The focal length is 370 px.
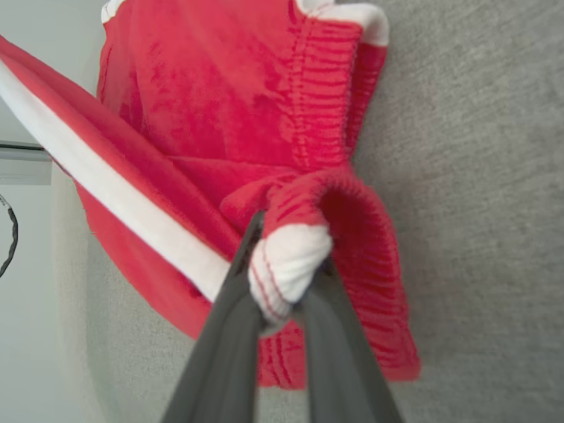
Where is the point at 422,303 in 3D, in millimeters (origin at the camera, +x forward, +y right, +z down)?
(106, 39, 26)

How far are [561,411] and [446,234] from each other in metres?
0.046

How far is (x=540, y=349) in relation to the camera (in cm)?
8.7

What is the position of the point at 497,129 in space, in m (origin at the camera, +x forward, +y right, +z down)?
(0.090, 0.052, -0.020)

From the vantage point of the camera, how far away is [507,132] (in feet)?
0.290

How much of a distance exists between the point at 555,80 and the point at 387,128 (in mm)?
41

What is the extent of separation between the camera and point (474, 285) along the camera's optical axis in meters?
0.096

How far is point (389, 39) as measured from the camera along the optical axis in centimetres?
10.8

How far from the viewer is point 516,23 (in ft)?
0.282

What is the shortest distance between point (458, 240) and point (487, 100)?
3.6 cm

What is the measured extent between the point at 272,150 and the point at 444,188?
59 mm

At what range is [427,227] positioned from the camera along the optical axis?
0.339ft

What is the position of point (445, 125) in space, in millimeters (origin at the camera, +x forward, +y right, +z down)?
(99, 43, -23)

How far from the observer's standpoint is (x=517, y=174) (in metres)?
0.088

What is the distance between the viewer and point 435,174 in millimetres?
101

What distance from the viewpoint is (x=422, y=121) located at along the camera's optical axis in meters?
0.103
